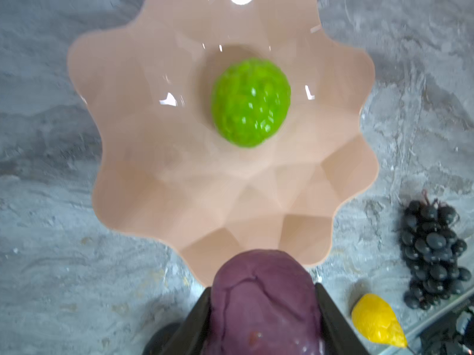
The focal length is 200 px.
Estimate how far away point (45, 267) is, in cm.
18.3
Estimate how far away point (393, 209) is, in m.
0.300
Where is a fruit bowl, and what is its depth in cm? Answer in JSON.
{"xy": [219, 198], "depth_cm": 20.7}
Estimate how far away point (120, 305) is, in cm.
20.2
